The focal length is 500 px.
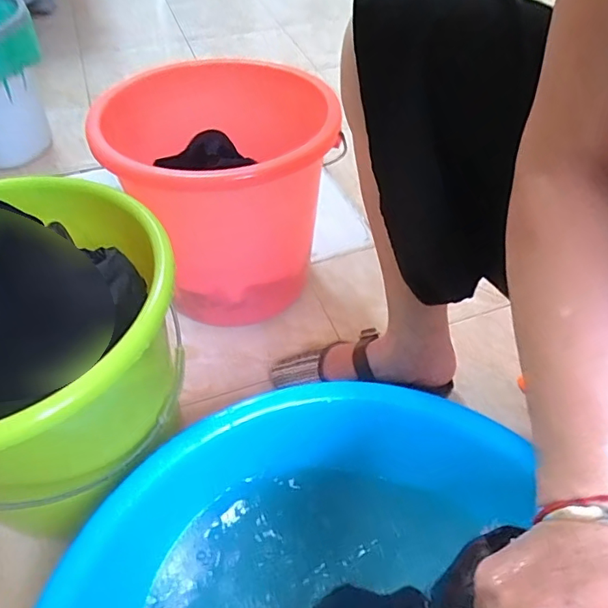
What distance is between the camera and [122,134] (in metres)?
0.701

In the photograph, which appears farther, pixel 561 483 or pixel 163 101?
pixel 163 101

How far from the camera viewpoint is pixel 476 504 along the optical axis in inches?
20.51

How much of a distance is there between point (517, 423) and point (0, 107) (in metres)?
1.104

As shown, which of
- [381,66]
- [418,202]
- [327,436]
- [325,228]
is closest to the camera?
[381,66]

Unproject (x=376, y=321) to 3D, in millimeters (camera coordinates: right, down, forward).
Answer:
(117, 28, 802)

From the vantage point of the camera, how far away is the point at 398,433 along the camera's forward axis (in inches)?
20.43

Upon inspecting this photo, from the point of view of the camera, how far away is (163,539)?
1.611 ft

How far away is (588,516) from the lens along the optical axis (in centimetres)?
25.8

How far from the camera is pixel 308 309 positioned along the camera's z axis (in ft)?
2.660

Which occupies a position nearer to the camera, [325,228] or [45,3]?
[325,228]

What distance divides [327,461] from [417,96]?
373 mm

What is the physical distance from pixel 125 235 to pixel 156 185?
6.5 cm

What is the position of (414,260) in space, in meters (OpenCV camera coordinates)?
(0.120, -0.048, 0.541)

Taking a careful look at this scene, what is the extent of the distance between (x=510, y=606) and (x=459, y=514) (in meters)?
0.311

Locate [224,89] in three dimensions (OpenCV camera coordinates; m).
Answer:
(-0.114, -0.308, 0.714)

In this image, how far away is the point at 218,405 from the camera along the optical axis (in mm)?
696

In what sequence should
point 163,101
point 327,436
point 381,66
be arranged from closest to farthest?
point 381,66
point 327,436
point 163,101

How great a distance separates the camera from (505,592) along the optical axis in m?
0.240

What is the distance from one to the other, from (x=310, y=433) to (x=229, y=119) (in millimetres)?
503

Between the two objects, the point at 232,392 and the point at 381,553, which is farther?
the point at 232,392

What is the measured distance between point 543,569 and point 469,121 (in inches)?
12.85

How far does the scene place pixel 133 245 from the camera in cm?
55.3
